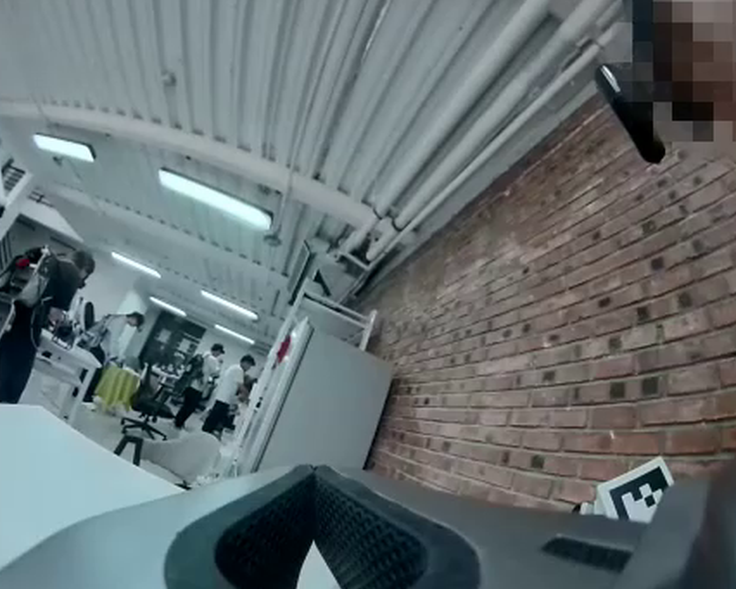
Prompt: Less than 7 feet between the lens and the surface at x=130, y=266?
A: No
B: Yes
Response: A: No

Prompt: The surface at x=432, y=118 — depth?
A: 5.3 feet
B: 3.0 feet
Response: A: 5.3 feet

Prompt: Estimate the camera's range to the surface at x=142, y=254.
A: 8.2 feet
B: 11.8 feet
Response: B: 11.8 feet

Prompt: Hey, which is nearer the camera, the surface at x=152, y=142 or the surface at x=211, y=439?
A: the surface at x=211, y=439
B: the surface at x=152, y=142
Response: A: the surface at x=211, y=439

